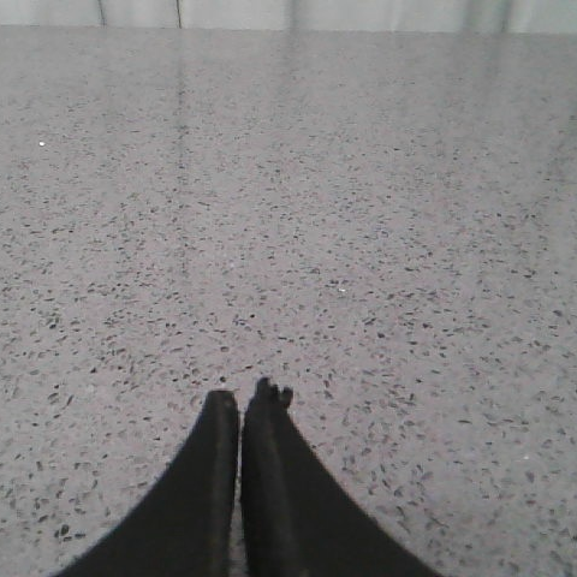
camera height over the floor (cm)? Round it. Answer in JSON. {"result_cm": 14}
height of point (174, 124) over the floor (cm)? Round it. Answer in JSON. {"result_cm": 0}
